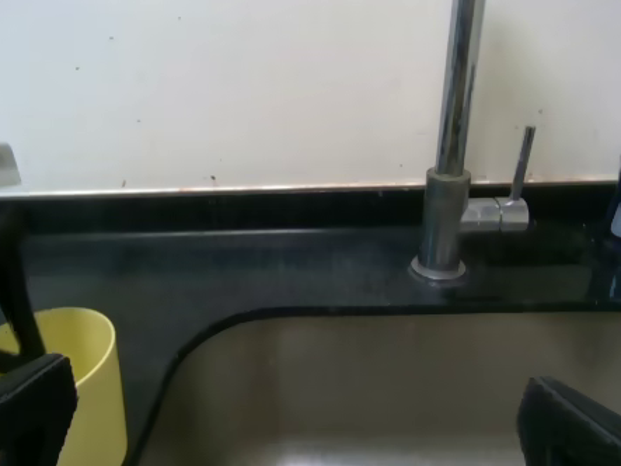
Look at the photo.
the faucet lateral position vs fingertips: 13 cm right.
remaining end effector advance to the yellow cup: 13 cm.
gripper approach offset of the faucet: 28 cm.
the yellow cup lateral side relative to the gripper: Left.
